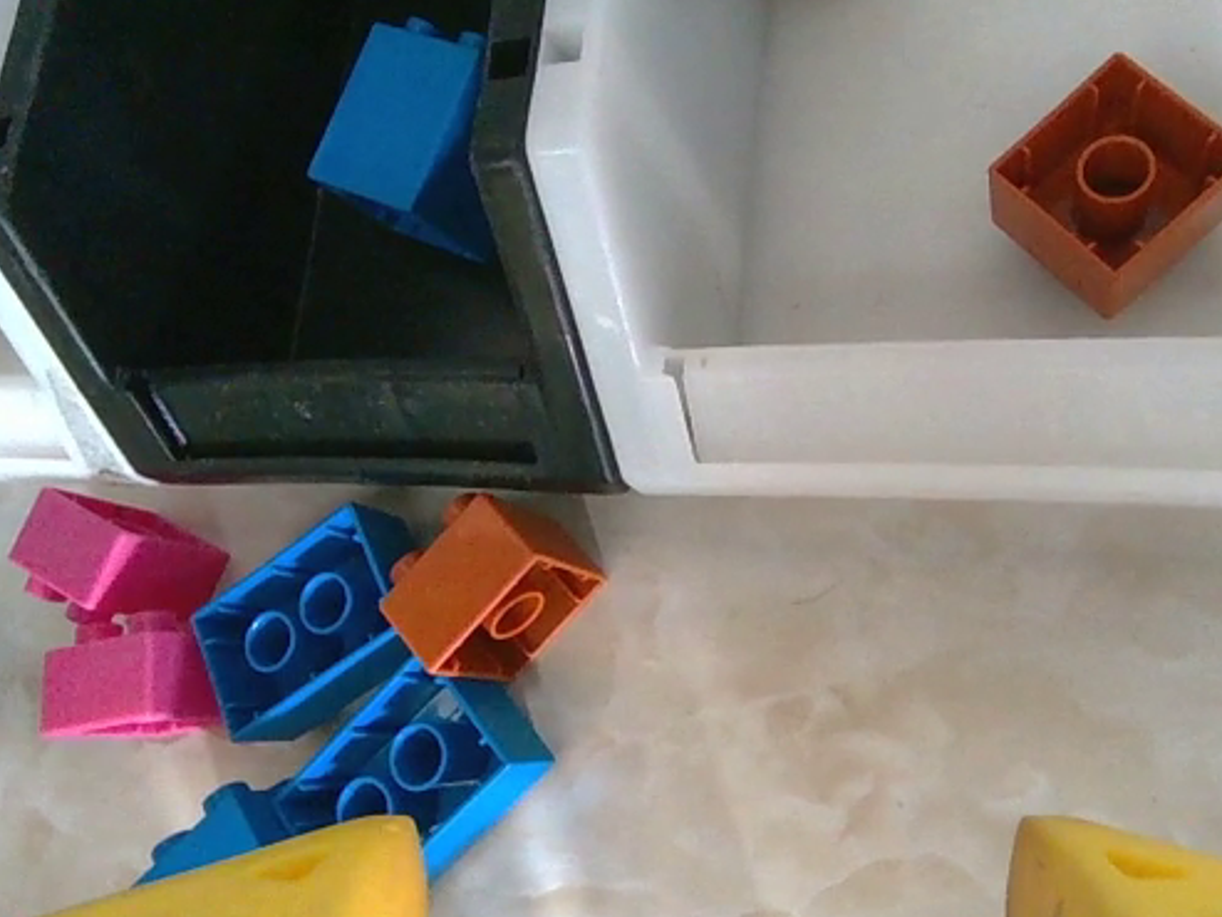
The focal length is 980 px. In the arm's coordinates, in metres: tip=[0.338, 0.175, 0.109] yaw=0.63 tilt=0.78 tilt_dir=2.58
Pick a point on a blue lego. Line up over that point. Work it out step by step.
Blue lego: at (395, 147)
Where the gripper would land: (893, 814)
Offset right in the image ≈ -0.093 m
Offset up in the image ≈ 0.139 m
Image right, in the arm's axes = (cos(yaw), sin(yaw)) = (cos(0.63), sin(0.63)) = (0.808, 0.589)
Image up, in the arm's axes = (-sin(yaw), cos(yaw)) = (-0.589, 0.808)
Move = offset right × image right + offset up × image up = -0.093 × (0.808, 0.589) + 0.139 × (-0.589, 0.808) = (-0.157, 0.058) m
Target = tip + move = (0.338, 0.175) + (-0.157, 0.058) = (0.181, 0.233) m
Length of the move = √((-0.157)² + 0.058²) = 0.167 m
Lined up before the move (within 0.02 m)? 0.167 ≥ 0.02, so no
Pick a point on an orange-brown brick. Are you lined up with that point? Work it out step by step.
Orange-brown brick: at (477, 605)
Where the gripper would land: (893, 814)
Offset right in the image ≈ -0.071 m
Offset up in the image ≈ 0.038 m
Image right, in the arm's axes = (cos(yaw), sin(yaw)) = (cos(0.63), sin(0.63)) = (0.808, 0.589)
Image up, in the arm's axes = (-sin(yaw), cos(yaw)) = (-0.589, 0.808)
Move = offset right × image right + offset up × image up = -0.071 × (0.808, 0.589) + 0.038 × (-0.589, 0.808) = (-0.080, -0.011) m
Target = tip + move = (0.338, 0.175) + (-0.080, -0.011) = (0.258, 0.164) m
Length of the move = √((-0.080)² + (-0.011)²) = 0.081 m
Lined up (within 0.02 m)? 0.081 ≥ 0.02, so no
